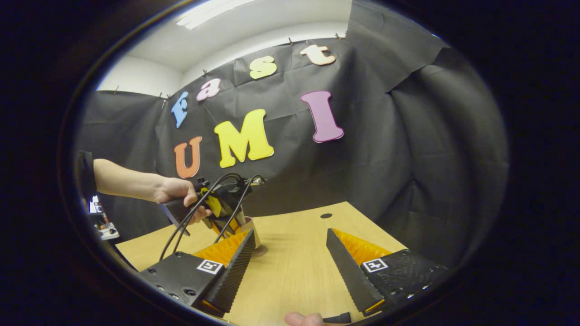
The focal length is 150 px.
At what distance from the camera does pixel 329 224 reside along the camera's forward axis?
49.7 cm

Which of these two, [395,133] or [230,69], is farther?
[230,69]

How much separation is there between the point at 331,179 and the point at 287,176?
220 mm

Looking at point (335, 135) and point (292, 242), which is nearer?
point (292, 242)

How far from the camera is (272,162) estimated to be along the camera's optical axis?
29.11 inches

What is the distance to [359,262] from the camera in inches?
2.86

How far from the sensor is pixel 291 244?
1.329 ft

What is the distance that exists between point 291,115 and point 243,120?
0.296 metres

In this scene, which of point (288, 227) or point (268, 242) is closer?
point (268, 242)

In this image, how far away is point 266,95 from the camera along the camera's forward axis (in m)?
0.783

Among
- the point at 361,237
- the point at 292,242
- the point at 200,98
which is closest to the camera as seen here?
the point at 361,237

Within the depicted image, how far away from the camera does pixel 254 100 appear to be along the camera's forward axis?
2.615ft

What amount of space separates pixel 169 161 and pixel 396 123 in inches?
65.86

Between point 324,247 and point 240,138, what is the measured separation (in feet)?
2.424

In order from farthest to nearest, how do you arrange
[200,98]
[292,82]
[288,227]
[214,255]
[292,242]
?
1. [200,98]
2. [292,82]
3. [288,227]
4. [292,242]
5. [214,255]

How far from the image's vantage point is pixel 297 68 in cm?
75.3

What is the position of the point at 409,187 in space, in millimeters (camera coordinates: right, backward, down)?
(622, -577, 119)

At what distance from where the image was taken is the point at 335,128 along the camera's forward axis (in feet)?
2.151

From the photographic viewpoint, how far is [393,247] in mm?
239

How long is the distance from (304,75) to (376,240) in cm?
98.9

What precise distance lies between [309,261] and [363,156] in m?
0.572

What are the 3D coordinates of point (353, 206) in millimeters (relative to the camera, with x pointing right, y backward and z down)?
(315, -672, 222)

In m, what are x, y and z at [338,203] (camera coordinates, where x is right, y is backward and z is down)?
(0.235, -0.691, 0.208)
